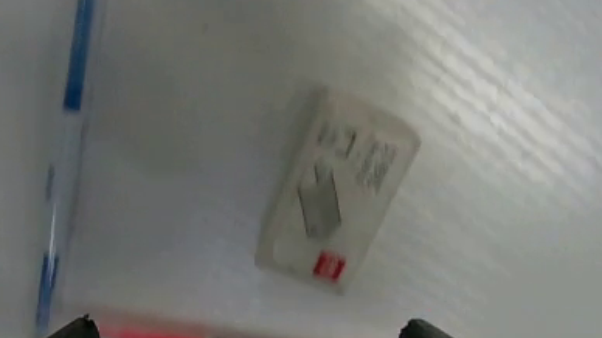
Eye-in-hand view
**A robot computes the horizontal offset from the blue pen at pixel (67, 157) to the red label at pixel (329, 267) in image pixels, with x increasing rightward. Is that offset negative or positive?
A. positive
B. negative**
A

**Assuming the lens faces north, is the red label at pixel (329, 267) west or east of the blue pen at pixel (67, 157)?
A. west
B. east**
B

